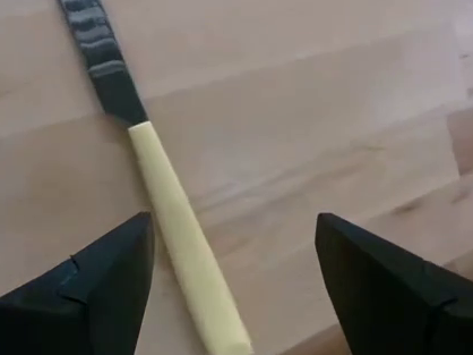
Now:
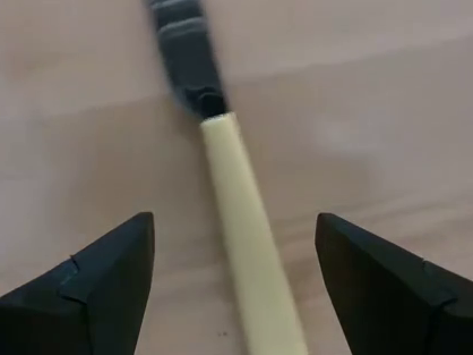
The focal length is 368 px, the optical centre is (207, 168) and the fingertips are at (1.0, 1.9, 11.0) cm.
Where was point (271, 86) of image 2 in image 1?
[174, 99]
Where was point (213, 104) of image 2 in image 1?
[134, 115]
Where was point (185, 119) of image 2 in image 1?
[113, 127]
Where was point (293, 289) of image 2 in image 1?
[215, 257]
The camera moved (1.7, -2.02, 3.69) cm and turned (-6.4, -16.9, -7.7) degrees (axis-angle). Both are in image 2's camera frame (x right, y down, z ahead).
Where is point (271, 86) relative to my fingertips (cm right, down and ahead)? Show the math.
In image 1: (174, 99)
Lens distortion: small
Without the rotation = (174, 99) rotated by (6.4, 16.9, 7.7) degrees = (297, 57)
Shift in y = 57 − 86 = -29 px
Pixels from centre = 57 − 168 = -111 px
Depth = (focal length × move down − pixels from centre × move ahead) ÷ shift = (368 × (-2.02) − (-111) × 3.69) ÷ (-29) = (-743.36 − (-409.59)) ÷ (-29) = -333.77 ÷ (-29) = 11.5 cm
Right of the camera = (x − centre x) × depth ÷ focal length = (271 − 207) × 11.5 ÷ 368 = 2.0 cm
Down from the camera = (y − centre y) × depth ÷ focal length = (86 − 168) × 11.5 ÷ 368 = -2.6 cm
From the fingertips = (right, down, depth) − fingertips = (2.0, -2.6, 11.5) − (1.0, 1.9, 11.0) = (1.0, -4.5, 0.5) cm
Would closing now pinch that exact spot? no
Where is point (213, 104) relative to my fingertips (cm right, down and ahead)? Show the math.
In image 1: (134, 115)
Lens distortion: small
Without the rotation = (134, 115) rotated by (6.4, 16.9, 7.7) degrees = (254, 71)
Shift in x = 254 − 213 = 41 px
Pixels from centre = 254 − 207 = 47 px
Depth = (focal length × move right − pixels from centre × move ahead) ÷ shift = (368 × 1.7 − 47 × 3.69) ÷ 41 = (625.6 − 173.43) ÷ 41 = 452.17 ÷ 41 = 11.0 cm
Right of the camera = (x − centre x) × depth ÷ focal length = (213 − 207) × 11.0 ÷ 368 = 0.2 cm
Down from the camera = (y − centre y) × depth ÷ focal length = (104 − 168) × 11.0 ÷ 368 = -1.9 cm
From the fingertips = (right, down, depth) − fingertips = (0.2, -1.9, 11.0) − (1.0, 1.9, 11.0) = (-0.8, -3.8, 0.0) cm
Would closing now pinch that exact spot? no
